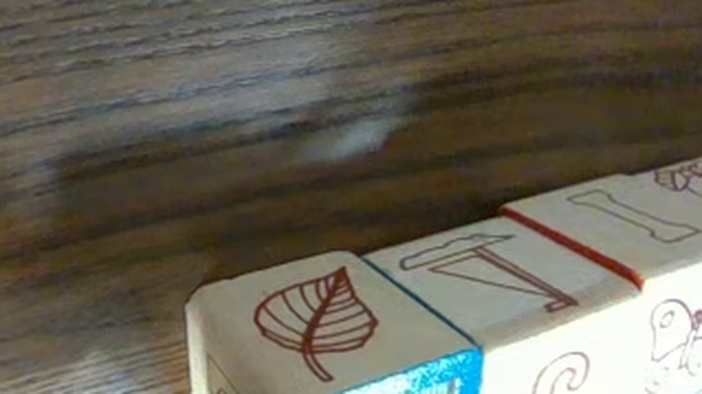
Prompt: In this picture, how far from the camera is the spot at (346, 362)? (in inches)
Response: That's 3.6 in.

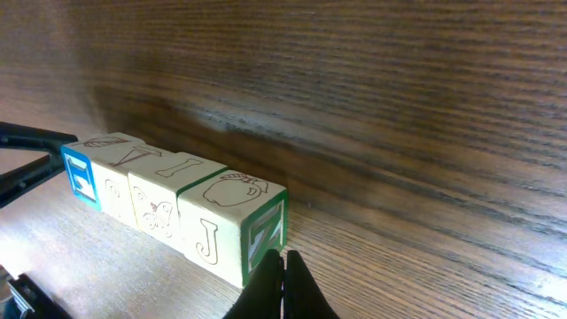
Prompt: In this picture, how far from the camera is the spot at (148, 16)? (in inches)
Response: That's 5.0 in.

